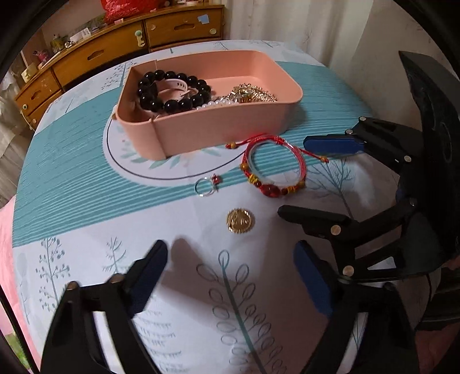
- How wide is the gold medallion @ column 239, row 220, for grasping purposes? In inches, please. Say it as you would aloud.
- One inch
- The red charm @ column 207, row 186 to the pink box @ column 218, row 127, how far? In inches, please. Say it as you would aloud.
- Two inches
